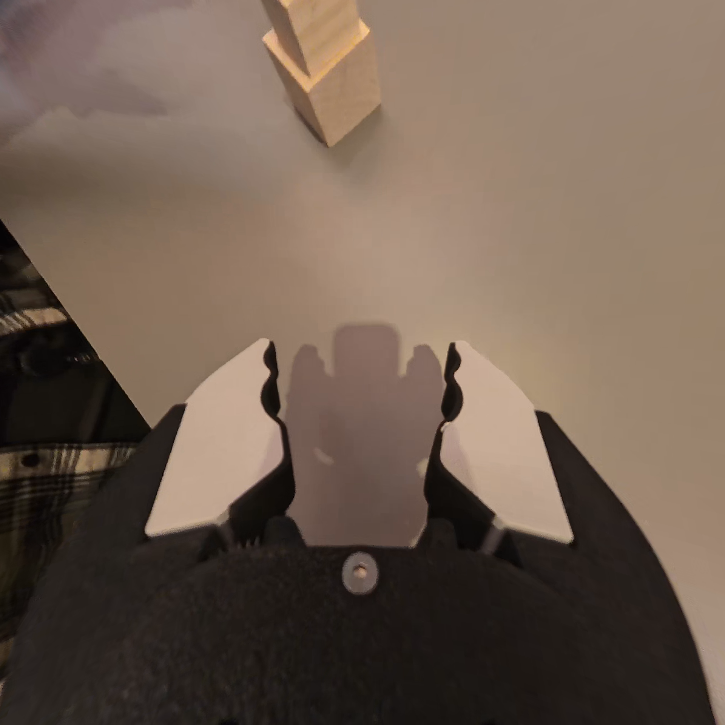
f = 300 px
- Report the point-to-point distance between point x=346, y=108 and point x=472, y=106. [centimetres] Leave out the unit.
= 9.0
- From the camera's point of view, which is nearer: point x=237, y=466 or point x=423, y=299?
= point x=237, y=466
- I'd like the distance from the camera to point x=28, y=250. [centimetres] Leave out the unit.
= 29.1
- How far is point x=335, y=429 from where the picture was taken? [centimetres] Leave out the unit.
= 23.0
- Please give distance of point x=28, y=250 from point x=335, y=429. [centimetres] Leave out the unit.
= 34.4
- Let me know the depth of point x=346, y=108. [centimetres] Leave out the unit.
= 21.6
